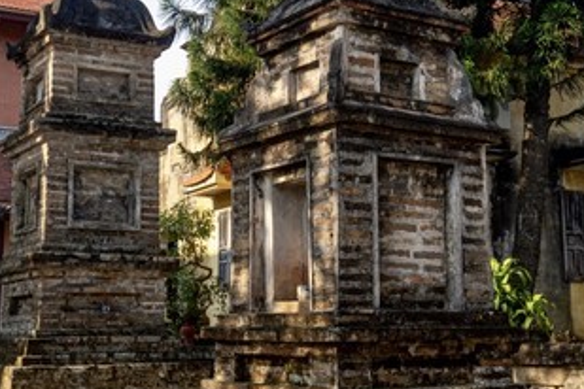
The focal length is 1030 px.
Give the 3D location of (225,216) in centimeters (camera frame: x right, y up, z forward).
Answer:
(-144, -46, 2227)

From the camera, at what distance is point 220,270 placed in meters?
21.7

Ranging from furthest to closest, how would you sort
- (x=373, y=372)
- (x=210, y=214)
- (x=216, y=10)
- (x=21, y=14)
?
1. (x=21, y=14)
2. (x=210, y=214)
3. (x=216, y=10)
4. (x=373, y=372)

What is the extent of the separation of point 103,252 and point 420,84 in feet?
17.8

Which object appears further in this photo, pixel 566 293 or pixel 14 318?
pixel 566 293

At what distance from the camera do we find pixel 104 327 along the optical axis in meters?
12.9

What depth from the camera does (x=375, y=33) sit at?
876 cm

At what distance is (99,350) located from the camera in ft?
41.5

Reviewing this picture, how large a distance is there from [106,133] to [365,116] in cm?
565

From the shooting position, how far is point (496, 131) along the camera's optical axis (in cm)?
929

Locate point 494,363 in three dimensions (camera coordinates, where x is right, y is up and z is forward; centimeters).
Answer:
(169, -141, 886)

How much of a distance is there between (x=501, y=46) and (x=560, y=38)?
0.87 meters

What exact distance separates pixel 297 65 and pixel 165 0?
31.3ft

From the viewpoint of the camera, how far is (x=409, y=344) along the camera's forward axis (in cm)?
829

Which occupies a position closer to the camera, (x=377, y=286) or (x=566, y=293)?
(x=377, y=286)

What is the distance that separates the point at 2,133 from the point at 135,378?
17.8 meters

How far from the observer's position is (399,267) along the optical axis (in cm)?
849

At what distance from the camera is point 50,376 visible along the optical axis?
12093mm

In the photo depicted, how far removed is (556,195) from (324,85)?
34.8ft

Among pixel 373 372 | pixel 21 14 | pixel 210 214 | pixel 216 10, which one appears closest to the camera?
pixel 373 372

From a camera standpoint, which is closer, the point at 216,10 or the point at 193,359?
the point at 193,359

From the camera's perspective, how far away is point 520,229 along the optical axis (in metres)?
16.6

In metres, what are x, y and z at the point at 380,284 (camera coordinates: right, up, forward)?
(0.71, -0.71, 8.36)
